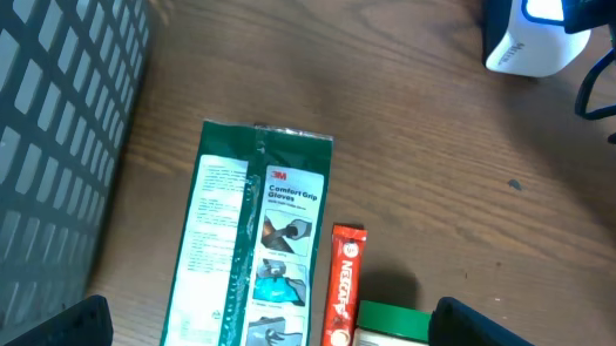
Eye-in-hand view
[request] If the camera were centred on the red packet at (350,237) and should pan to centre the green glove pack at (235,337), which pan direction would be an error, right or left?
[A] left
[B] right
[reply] B
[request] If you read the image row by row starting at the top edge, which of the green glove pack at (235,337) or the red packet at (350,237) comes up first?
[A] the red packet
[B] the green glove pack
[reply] A
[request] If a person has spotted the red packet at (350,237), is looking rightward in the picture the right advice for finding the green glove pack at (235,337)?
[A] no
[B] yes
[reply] A
